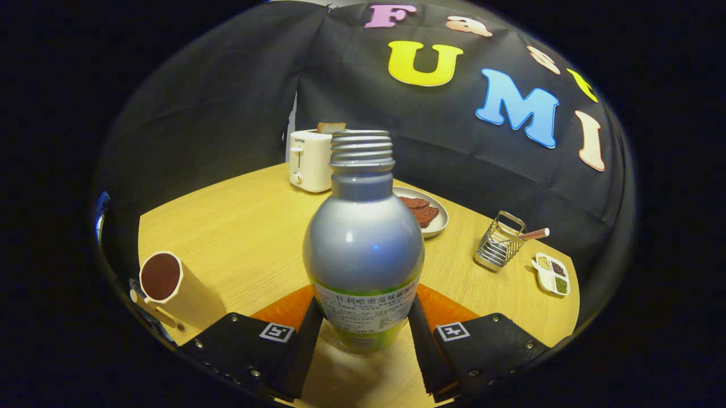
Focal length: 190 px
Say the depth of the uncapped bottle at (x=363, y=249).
Approx. 0.073 metres.
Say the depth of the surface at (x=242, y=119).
Approx. 0.675 metres.
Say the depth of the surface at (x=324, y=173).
Approx. 0.459 metres.
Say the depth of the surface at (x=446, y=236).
Approx. 0.369 metres.
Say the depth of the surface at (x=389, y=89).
Approx. 0.597 metres.
